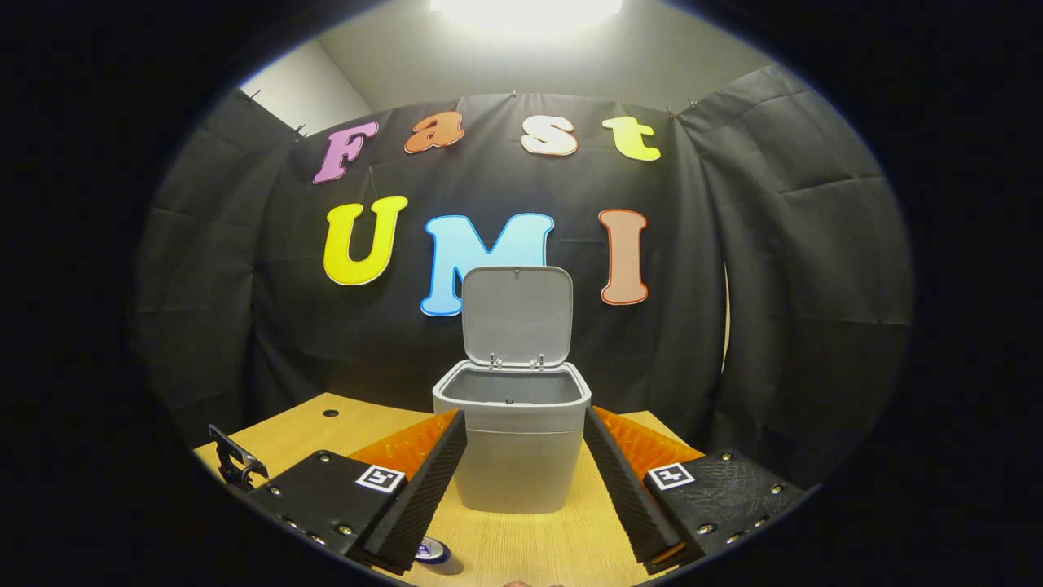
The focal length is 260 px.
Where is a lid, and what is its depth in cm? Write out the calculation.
Pixel: (516, 320)
Edges: (462, 316), (571, 316)
Span in pixels = 571 - 462 = 109 px
Real span ~ 18.8 cm
Depth = focal length * real span / span in pixels = 260 * 18.8 / 109 = 44.8 cm
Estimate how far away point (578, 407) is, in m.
0.269
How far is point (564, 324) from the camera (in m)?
0.437
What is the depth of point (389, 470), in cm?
6.5
